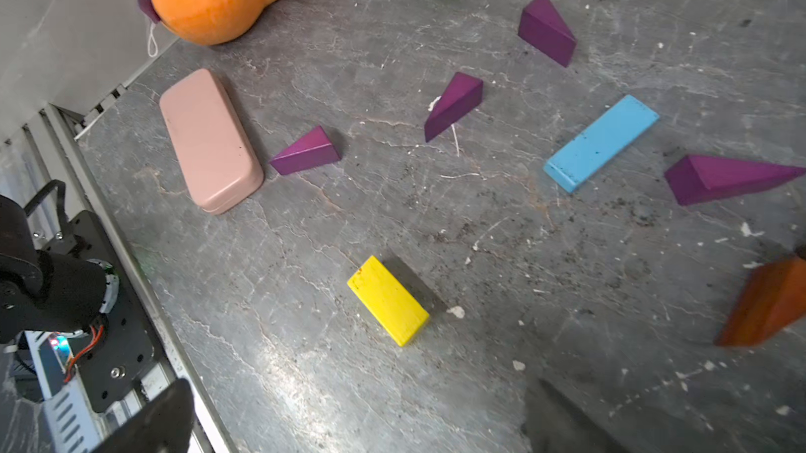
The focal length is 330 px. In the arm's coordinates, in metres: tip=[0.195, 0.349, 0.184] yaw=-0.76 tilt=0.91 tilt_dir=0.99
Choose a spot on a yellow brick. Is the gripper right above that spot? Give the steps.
Yellow brick: pixel (388, 300)
Where the gripper would land: (418, 377)
Gap right in the picture ~ -0.016 m
Gap up in the picture ~ 0.048 m
Picture right, in the arm's axes = (cos(yaw), sin(yaw)) = (cos(-0.76), sin(-0.76)) = (0.725, -0.689)
Picture up, in the arm's axes = (-sin(yaw), cos(yaw)) = (0.689, 0.725)
Move = gap right * picture right + gap up * picture up = -0.016 * (0.725, -0.689) + 0.048 * (0.689, 0.725) = (0.021, 0.046) m
Goal = tip + move = (0.195, 0.349) + (0.021, 0.046) = (0.216, 0.395) m
Distance to move = sqrt(0.021**2 + 0.046**2) = 0.051 m
Lined up (within 0.02 m)? 0.051 >= 0.02, so no
